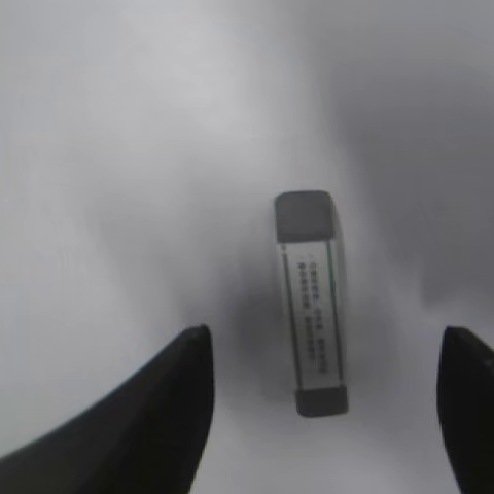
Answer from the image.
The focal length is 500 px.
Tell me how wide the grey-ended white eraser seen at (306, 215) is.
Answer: around 1.6 cm
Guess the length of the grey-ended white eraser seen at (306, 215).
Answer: around 6.7 cm
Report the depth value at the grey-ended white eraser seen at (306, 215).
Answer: around 13.6 cm
